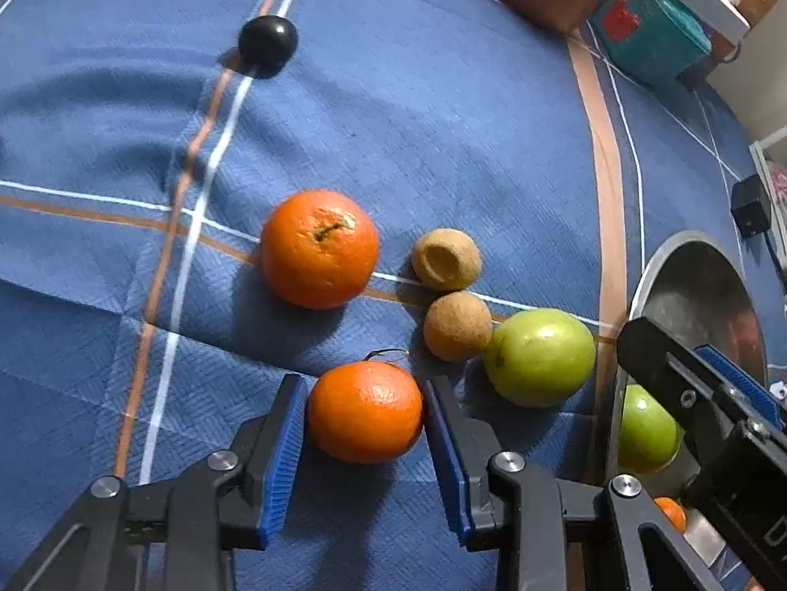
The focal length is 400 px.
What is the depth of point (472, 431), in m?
0.089
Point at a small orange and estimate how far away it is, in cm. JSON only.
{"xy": [364, 414], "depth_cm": 10.8}
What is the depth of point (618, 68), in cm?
25.3
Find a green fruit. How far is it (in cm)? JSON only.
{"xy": [540, 357], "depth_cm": 13.0}
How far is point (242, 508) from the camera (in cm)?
6.6
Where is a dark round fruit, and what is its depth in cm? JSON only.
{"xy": [268, 40], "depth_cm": 15.0}
